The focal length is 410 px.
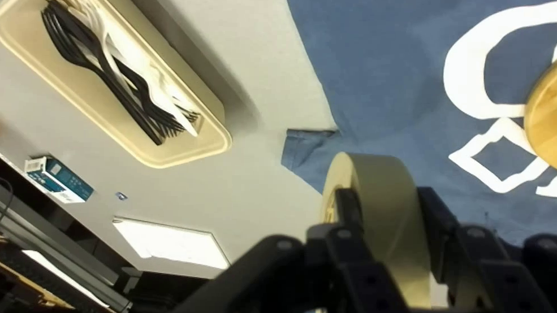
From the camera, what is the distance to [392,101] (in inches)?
15.08

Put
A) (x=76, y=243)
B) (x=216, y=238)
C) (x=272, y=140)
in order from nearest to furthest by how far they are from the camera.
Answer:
(x=272, y=140) < (x=216, y=238) < (x=76, y=243)

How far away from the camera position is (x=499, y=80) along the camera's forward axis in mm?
328

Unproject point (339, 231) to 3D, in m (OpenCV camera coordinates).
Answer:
(0.019, 0.023, 0.127)

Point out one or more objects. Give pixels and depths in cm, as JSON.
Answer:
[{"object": "tape roll", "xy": [388, 207], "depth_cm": 15.1}, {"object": "white sheet", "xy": [171, 242], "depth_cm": 79.5}]

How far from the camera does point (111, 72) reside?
17.38 inches

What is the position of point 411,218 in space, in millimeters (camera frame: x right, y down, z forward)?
(49, 23, 149)

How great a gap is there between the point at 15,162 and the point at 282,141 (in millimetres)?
517

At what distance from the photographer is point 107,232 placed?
858 millimetres

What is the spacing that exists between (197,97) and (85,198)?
42.3cm

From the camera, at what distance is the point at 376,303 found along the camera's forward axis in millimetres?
88

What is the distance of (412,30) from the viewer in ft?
1.062

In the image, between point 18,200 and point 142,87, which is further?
point 18,200

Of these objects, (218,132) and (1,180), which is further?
(1,180)

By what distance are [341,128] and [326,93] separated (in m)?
0.046

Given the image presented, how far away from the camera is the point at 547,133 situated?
1.093 ft

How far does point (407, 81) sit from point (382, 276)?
29.4cm

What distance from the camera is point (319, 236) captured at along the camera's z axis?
5.20 inches
